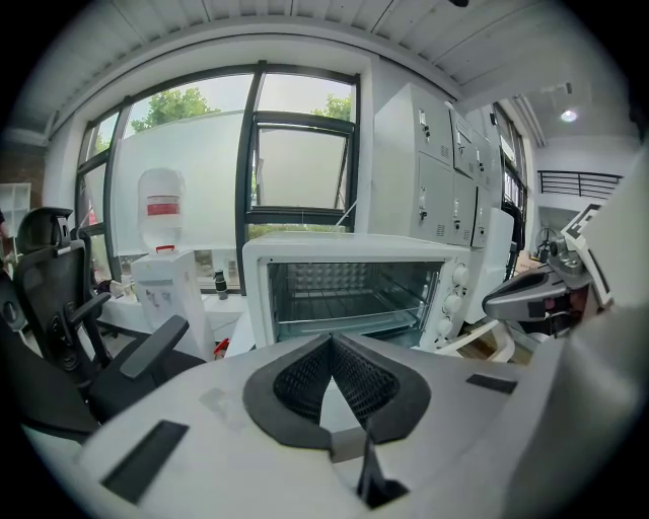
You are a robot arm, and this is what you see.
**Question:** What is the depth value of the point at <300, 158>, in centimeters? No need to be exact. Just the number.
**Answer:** 118

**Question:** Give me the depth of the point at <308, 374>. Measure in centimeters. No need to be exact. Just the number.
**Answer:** 7

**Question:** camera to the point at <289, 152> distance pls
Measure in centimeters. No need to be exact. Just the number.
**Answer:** 114

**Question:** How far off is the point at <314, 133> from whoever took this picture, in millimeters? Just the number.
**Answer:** 1121

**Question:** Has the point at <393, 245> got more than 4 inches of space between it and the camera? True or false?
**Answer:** True.

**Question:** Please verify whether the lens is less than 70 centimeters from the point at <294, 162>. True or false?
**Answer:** False.

